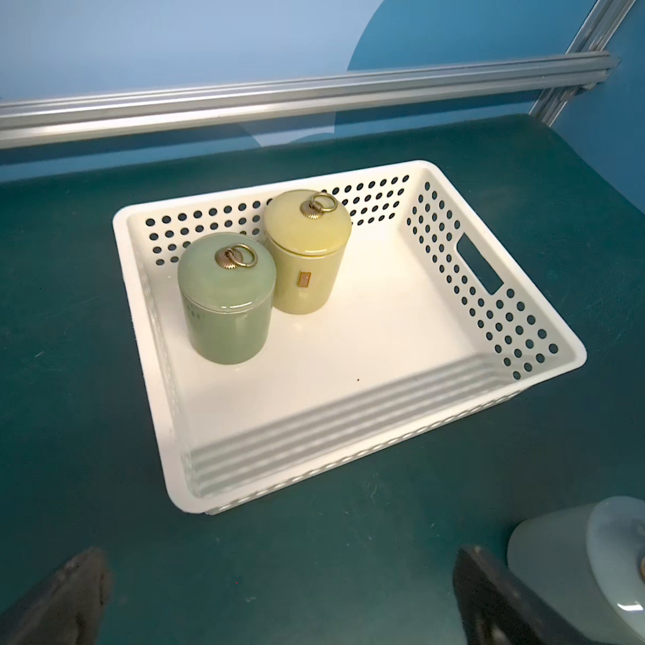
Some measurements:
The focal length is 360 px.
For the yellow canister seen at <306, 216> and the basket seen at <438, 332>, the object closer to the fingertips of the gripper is the yellow canister.
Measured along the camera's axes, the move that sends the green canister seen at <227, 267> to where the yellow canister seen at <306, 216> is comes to 64 millimeters right, 49 millimeters up and 34 millimeters forward.
